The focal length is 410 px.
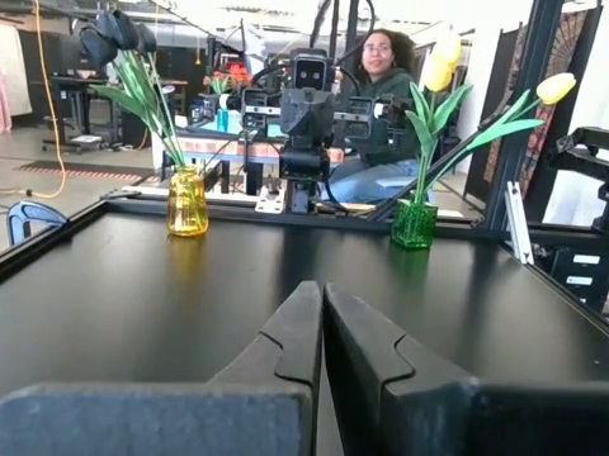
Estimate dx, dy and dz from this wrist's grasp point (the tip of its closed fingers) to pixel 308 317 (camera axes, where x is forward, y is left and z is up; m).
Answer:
(-0.030, 0.005, 0.003)

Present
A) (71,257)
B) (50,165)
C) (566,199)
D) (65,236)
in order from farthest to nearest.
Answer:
1. (50,165)
2. (566,199)
3. (65,236)
4. (71,257)

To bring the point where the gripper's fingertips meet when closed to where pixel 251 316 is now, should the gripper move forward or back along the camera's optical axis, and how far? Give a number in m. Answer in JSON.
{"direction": "forward", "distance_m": 0.342}

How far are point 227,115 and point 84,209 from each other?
4.760 ft

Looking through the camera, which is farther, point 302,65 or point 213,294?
point 302,65

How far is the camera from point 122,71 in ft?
1.740

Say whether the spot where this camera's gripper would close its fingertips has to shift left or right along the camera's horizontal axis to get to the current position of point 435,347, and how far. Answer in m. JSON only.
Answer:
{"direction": "right", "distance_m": 0.128}

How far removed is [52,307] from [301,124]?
373 millimetres

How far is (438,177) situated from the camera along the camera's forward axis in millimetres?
710

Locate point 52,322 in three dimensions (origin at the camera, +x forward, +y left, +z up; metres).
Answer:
(0.408, 0.259, -0.097)

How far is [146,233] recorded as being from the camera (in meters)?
0.659

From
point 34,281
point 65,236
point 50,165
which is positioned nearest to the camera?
point 34,281

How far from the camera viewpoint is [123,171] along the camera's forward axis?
4.567 metres

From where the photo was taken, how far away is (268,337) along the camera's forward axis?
0.236 feet

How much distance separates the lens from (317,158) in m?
0.720

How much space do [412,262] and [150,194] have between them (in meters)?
0.527

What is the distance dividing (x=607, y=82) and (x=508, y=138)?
2.486m

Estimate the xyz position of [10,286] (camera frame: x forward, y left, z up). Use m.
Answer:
(0.468, 0.349, -0.070)

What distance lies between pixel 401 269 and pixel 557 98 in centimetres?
32.7

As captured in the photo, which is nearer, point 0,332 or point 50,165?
point 0,332

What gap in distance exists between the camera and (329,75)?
593 millimetres

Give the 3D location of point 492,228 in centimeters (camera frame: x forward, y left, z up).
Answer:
(76.4, -34.4, -0.1)

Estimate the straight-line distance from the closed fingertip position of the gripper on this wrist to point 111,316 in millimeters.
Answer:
391

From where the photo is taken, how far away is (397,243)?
70.4 cm

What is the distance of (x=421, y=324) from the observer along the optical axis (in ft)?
1.523

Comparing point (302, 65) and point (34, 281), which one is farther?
point (302, 65)

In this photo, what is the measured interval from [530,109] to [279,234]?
429 mm
